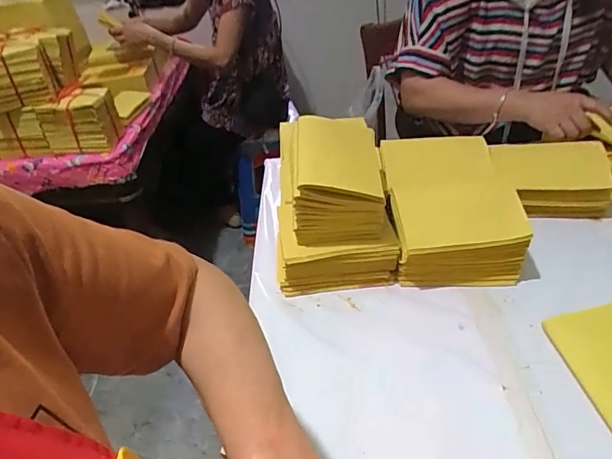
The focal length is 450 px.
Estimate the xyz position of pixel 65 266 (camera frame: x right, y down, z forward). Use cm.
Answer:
(-12.9, 2.0, 23.5)

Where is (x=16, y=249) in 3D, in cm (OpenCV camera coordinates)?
(-13.3, 0.9, 20.0)

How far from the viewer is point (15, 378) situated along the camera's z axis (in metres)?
0.182

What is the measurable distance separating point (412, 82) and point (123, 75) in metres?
1.118

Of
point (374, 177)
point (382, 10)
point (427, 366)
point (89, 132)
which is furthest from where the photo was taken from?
point (382, 10)

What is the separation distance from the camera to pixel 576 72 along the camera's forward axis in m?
1.049

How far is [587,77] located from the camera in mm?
1089

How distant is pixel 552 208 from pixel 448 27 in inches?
17.54

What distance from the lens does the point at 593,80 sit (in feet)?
3.677

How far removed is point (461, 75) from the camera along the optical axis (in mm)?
1007

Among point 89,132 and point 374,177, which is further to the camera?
point 89,132

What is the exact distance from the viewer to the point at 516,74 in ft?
3.313

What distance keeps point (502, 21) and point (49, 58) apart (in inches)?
44.35

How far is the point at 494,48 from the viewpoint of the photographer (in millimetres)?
985

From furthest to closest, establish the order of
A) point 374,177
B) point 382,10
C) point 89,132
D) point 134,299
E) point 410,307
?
point 382,10
point 89,132
point 374,177
point 410,307
point 134,299

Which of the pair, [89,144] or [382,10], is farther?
[382,10]

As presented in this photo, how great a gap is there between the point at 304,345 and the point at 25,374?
1.407ft

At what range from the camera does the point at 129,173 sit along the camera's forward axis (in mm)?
1281

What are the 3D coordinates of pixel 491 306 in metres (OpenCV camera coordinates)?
(0.241, 0.102, 0.600)

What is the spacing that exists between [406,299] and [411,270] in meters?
0.041

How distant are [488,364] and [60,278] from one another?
48.8 cm

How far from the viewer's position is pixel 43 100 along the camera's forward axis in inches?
45.18

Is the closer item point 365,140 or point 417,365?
point 417,365
